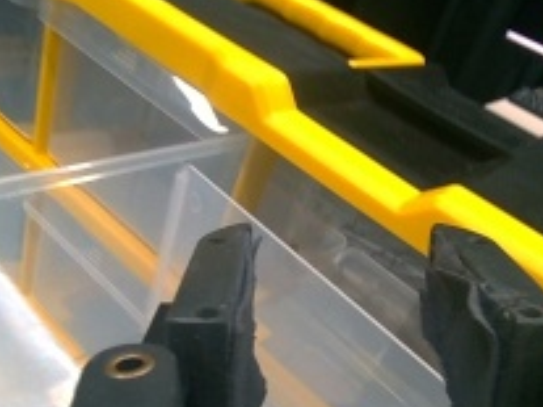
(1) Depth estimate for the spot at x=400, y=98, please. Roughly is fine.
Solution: The spot at x=400, y=98 appears at a camera distance of 22 cm.
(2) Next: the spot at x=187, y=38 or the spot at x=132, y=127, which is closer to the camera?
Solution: Between the spot at x=187, y=38 and the spot at x=132, y=127, the one more in the foreground is the spot at x=187, y=38.
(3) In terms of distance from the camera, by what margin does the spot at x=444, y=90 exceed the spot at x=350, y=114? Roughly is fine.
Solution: Depth-wise, the spot at x=444, y=90 exceeds the spot at x=350, y=114 by 5 cm.
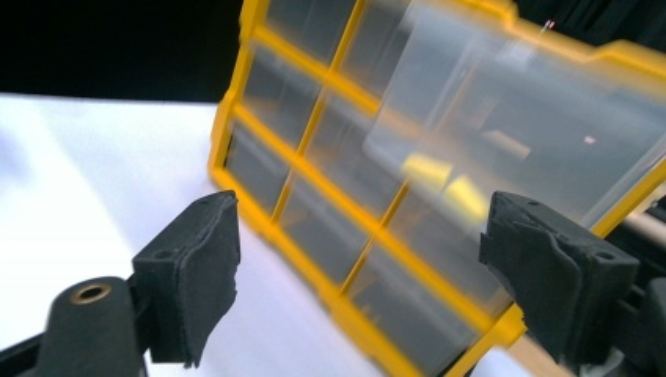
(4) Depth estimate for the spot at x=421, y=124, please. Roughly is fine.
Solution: The spot at x=421, y=124 appears at a camera distance of 25 cm.
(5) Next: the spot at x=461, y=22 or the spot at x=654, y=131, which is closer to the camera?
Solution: Between the spot at x=461, y=22 and the spot at x=654, y=131, the one more in the foreground is the spot at x=654, y=131.
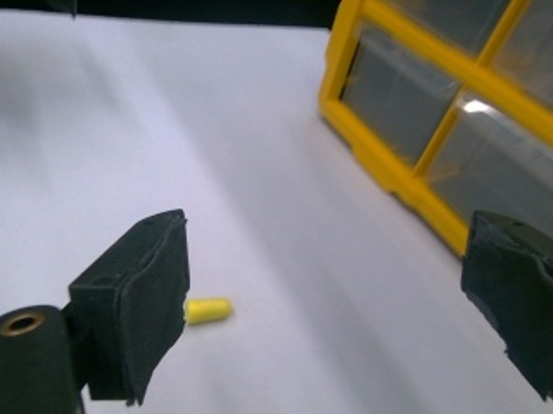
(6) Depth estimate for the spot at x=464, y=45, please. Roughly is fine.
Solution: The spot at x=464, y=45 appears at a camera distance of 25 cm.
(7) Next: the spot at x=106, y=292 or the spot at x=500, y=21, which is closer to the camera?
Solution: Between the spot at x=106, y=292 and the spot at x=500, y=21, the one more in the foreground is the spot at x=106, y=292.
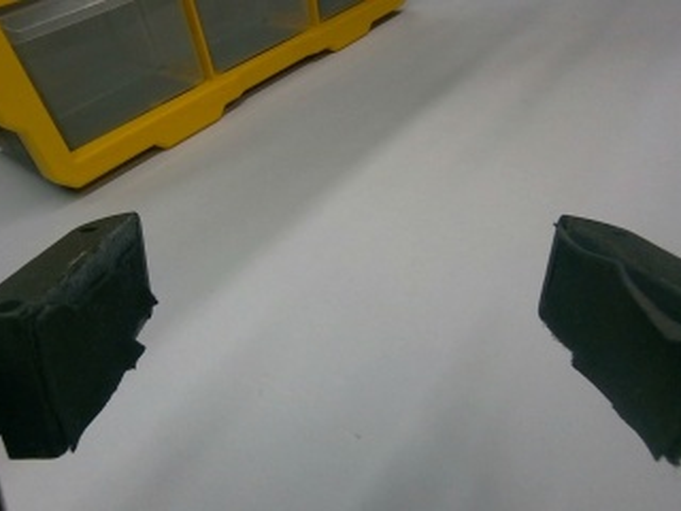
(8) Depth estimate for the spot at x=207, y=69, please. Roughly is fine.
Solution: The spot at x=207, y=69 appears at a camera distance of 33 cm.
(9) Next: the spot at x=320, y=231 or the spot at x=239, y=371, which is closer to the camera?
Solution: Between the spot at x=320, y=231 and the spot at x=239, y=371, the one more in the foreground is the spot at x=239, y=371.
